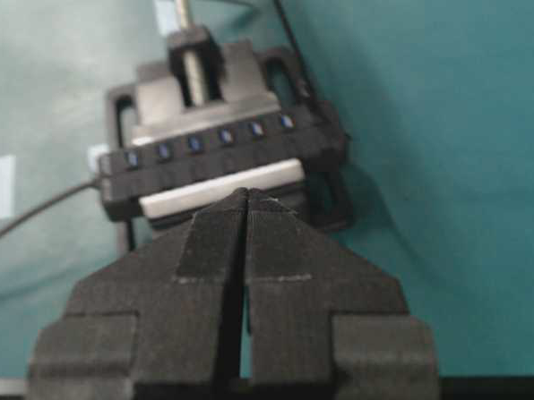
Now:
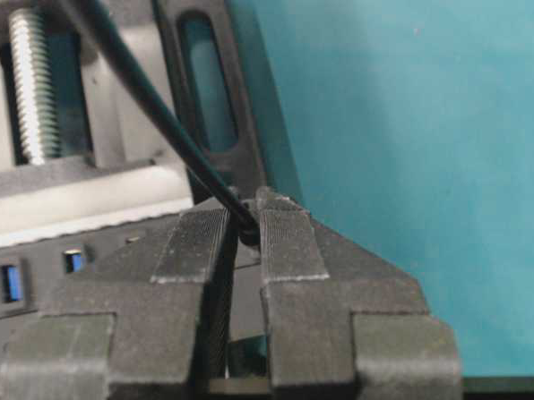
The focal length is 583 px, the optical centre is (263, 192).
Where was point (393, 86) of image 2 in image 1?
[389, 83]
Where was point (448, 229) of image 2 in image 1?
[429, 145]
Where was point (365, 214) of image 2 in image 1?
[379, 142]
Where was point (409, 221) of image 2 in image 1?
[406, 143]
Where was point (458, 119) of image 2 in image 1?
[429, 94]
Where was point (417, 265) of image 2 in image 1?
[412, 163]
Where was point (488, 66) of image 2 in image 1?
[444, 69]
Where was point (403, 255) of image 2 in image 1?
[404, 159]
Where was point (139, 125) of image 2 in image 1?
[250, 97]
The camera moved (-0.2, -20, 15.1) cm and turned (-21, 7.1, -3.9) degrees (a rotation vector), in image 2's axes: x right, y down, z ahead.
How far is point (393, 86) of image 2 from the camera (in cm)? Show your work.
Same point in image 1: (389, 83)
Lens distortion: small
Corrected for the turn = (389, 83) rotated by (21, -7.1, 3.9) degrees = (343, -153)
Shift in y = -153 - 86 = -239 px
Pixels from centre = -153 - 192 = -345 px
Depth = (focal length × move down - pixels from centre × move ahead) / shift = (583 × (-20) - (-345) × 15.1) / (-239) = (-11660 - (-5209.5)) / (-239) = -6450.5 / (-239) = 27.0 cm
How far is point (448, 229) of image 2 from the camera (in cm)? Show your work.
Same point in image 1: (429, 145)
Lens distortion: small
Corrected for the turn = (429, 145) rotated by (21, -7.1, 3.9) degrees = (376, -72)
Shift in y = -72 - 229 = -301 px
Pixels from centre = -72 - 192 = -264 px
Depth = (focal length × move down - pixels from centre × move ahead) / shift = (583 × (-20) - (-264) × 15.1) / (-301) = (-11660 - (-3986.4)) / (-301) = -7673.6 / (-301) = 25.5 cm
